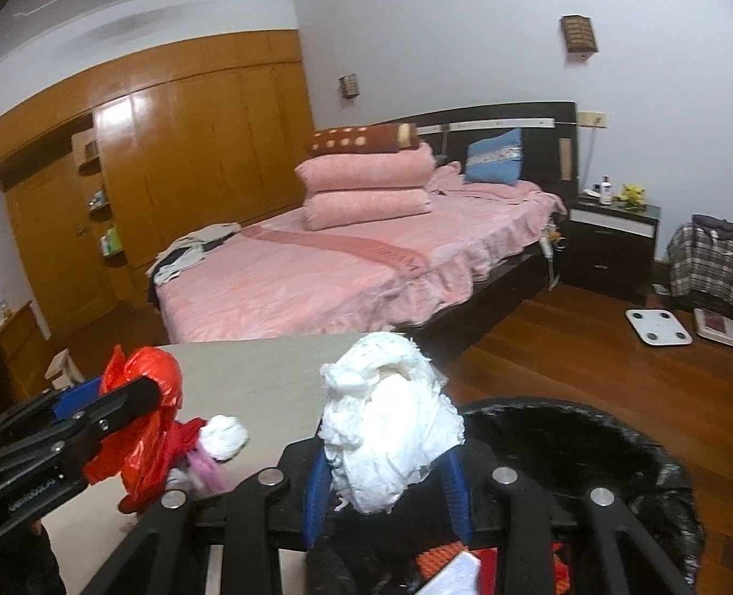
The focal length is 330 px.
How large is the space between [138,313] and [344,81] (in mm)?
2956

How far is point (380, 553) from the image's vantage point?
0.245m

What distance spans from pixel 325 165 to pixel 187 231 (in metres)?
2.172

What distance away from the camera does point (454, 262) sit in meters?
1.113

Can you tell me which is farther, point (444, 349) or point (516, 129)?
point (516, 129)

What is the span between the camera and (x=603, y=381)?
0.928m

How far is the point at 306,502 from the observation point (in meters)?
0.068

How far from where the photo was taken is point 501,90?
1765 mm

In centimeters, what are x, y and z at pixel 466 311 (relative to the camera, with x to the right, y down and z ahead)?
(36.5, 4.9, 117.2)

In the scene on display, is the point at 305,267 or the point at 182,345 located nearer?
the point at 182,345

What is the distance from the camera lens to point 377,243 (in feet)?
3.904

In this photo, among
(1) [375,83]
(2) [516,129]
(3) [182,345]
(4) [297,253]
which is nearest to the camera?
(3) [182,345]

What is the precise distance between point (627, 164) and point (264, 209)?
328.0cm

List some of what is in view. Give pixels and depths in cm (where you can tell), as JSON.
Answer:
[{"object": "nightstand", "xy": [611, 242], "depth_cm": 129.7}, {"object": "white scale", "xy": [657, 326], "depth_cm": 107.4}, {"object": "plaid bag", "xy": [719, 266]}, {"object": "small white-pink wad", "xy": [222, 439], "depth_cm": 33.8}, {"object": "pink bed", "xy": [360, 269], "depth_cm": 100.0}, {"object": "black-lined trash bin", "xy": [630, 463], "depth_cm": 21.7}]

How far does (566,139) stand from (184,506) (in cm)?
215.2

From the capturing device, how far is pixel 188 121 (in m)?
2.597

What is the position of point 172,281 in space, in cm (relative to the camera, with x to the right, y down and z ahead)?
(-90.6, -9.3, 136.3)

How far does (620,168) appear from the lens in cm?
137.2
